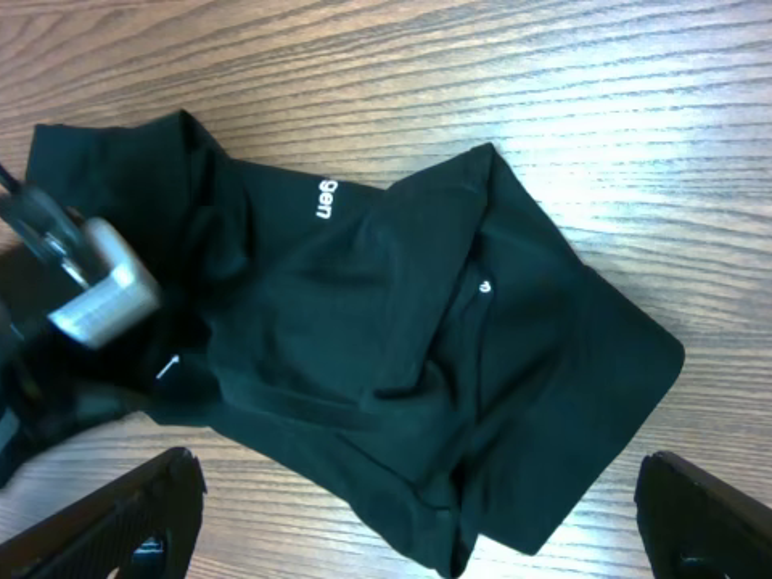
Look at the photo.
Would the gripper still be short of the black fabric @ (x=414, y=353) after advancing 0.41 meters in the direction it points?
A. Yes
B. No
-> B
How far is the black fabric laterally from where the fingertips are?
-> 0.003 meters left
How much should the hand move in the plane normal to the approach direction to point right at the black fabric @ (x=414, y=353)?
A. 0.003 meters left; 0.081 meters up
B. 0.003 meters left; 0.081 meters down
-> B
